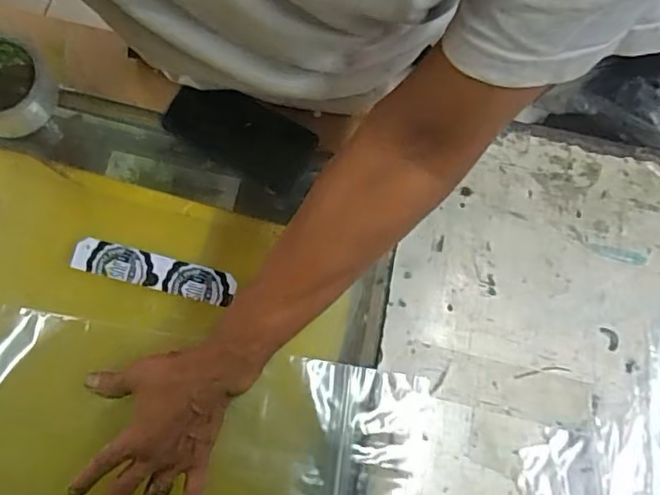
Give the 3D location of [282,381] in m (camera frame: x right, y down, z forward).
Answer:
(-0.047, 0.121, 0.522)

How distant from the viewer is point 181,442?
17.93 inches

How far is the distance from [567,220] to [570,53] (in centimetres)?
32.4

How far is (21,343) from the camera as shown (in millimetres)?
491

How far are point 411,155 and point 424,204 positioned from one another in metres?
0.034

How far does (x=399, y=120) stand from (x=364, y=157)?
0.113 feet

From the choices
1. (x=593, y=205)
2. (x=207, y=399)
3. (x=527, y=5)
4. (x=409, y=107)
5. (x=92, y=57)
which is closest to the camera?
(x=527, y=5)

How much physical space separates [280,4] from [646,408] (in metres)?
0.493

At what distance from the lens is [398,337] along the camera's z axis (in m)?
0.550

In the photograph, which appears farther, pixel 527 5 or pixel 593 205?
pixel 593 205

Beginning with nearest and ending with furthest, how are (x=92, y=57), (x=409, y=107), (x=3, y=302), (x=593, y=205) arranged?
(x=409, y=107)
(x=3, y=302)
(x=92, y=57)
(x=593, y=205)

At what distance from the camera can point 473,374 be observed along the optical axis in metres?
0.554

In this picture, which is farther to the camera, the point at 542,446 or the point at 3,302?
the point at 542,446

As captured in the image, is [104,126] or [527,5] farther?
[104,126]

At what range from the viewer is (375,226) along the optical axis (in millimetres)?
399

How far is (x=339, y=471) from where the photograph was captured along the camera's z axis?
517 mm

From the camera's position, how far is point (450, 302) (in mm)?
563

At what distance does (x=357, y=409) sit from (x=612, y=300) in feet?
0.874

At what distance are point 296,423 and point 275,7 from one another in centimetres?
36.3

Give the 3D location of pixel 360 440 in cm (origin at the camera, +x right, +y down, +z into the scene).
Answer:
(2.3, 17.1, 52.7)

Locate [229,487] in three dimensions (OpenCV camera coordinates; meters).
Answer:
(-0.092, 0.208, 0.500)

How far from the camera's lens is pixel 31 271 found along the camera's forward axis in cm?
51.6

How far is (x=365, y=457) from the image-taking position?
20.65 inches
